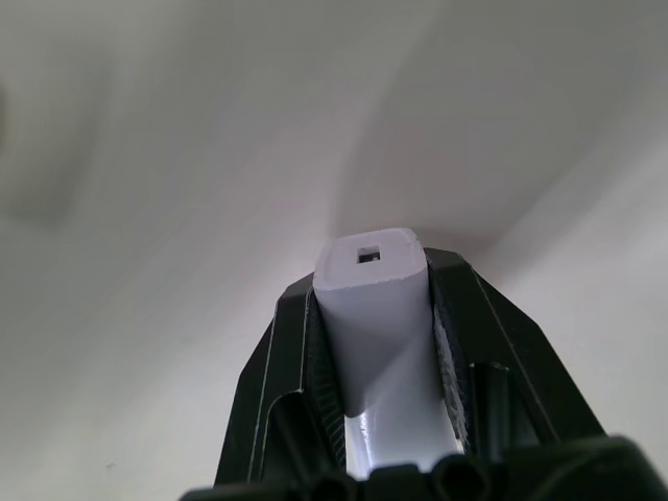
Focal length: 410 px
Depth to the surface at (439, 330), please. Answer: 7.3 cm
Need depth of the charger from the camera. If it isn't there, say absent. Answer: 7.4 cm
